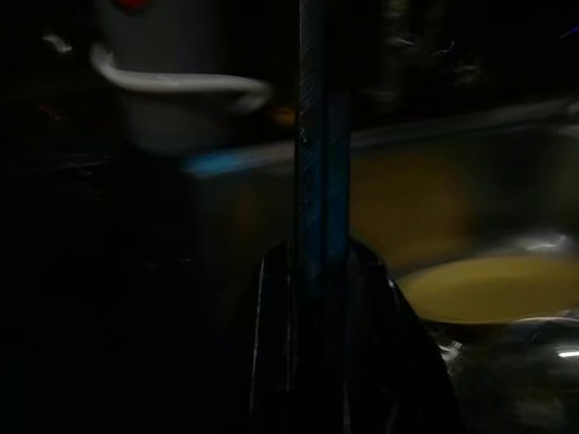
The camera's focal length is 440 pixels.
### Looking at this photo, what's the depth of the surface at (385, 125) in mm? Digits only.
468

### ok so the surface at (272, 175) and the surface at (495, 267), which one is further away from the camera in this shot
surface at (495, 267)

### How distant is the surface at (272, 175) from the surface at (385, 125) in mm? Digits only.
144

